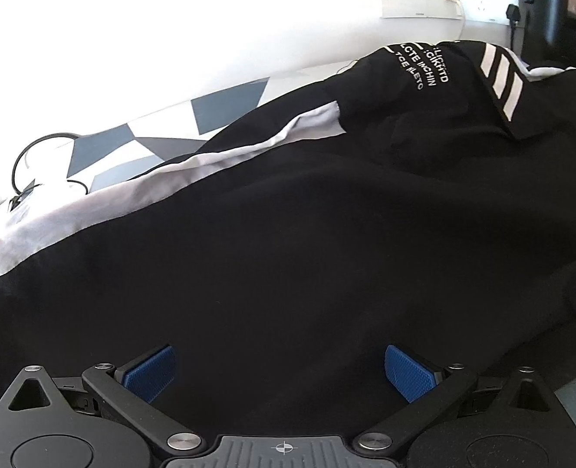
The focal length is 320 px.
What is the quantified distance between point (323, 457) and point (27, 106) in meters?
0.49

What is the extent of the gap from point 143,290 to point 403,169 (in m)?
0.20

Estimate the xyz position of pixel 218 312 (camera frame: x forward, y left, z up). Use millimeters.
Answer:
(188, 41, -46)

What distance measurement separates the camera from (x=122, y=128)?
0.39m

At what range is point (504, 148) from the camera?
0.24 meters

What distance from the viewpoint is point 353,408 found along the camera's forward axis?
14.9cm

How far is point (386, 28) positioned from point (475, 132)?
0.29 meters

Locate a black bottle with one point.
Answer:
(543, 1)

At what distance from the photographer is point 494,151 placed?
0.24 m

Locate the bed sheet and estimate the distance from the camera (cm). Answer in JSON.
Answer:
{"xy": [156, 140], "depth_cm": 34.7}

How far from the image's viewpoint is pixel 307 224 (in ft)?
0.71

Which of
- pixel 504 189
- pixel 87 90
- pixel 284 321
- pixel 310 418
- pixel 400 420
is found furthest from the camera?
pixel 87 90

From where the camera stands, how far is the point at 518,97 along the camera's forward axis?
0.812ft

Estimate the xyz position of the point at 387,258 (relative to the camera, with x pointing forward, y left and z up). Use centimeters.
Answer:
(19.8, -6.2, -1.5)

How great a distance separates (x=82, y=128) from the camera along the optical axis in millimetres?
372

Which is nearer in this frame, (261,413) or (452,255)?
(261,413)

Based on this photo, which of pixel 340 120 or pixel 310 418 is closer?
pixel 310 418

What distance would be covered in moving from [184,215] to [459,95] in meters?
0.25

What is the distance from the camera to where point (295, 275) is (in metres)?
0.20
